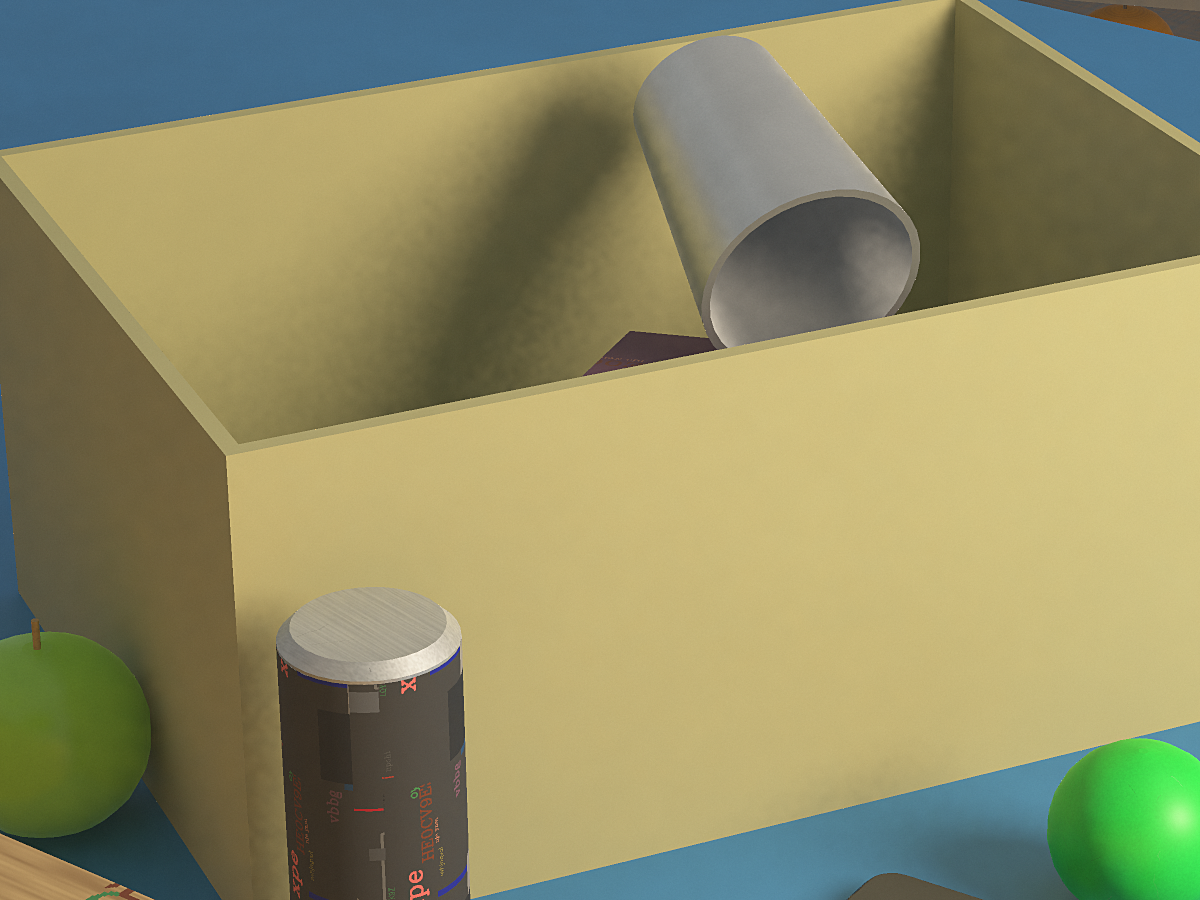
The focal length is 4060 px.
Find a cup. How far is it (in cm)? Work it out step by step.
Pixel: (757, 167)
Endpoints: (668, 221), (857, 156)
Apparent size = sqrt((857 - 668)^2 + (221 - 156)^2) = 200 px
Real size: about 6.8 cm
Distance from the camera = focal length * real size / apparent size = 4060 * 6.8 / 200 = 138.0 cm
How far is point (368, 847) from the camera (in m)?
1.161
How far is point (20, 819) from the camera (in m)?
1.287
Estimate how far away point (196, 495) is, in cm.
121.5
